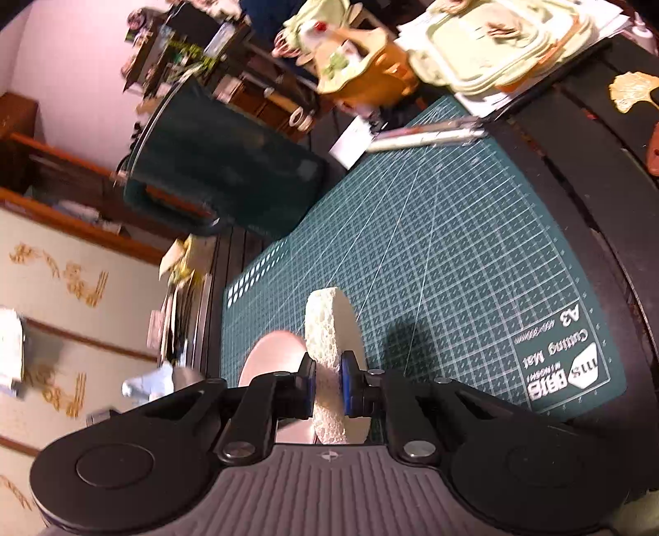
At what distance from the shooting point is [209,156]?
29.7cm

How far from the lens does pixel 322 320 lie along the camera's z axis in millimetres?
132

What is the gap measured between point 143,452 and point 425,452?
0.190 ft

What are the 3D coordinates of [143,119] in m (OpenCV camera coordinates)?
(-1.284, -1.158, 1.585)

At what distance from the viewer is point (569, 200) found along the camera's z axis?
142 millimetres

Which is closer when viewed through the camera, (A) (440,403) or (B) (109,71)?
(A) (440,403)

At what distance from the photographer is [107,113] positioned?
1.542 metres

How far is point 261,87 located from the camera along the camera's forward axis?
1.489 m

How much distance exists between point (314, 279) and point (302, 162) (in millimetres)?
152

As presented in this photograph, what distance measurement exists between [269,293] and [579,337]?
13.08 inches

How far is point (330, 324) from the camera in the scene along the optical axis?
0.129 m

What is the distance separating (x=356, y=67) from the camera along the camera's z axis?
9.80 inches

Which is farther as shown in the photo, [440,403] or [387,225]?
[387,225]

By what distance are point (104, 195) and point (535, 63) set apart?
2813 mm

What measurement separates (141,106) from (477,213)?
2239 mm

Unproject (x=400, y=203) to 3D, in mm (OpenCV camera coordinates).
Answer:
(60, -73, 254)

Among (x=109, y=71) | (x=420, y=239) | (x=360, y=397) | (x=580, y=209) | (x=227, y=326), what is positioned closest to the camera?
(x=360, y=397)

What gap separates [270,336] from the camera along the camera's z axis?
235mm

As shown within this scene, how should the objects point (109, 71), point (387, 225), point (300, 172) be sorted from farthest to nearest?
point (109, 71), point (300, 172), point (387, 225)

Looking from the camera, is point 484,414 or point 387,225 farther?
point 387,225

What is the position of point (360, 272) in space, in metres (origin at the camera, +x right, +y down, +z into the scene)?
(0.026, -0.013, 0.267)

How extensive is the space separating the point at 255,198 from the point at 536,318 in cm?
31.0

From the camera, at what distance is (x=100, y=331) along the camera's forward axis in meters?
1.315
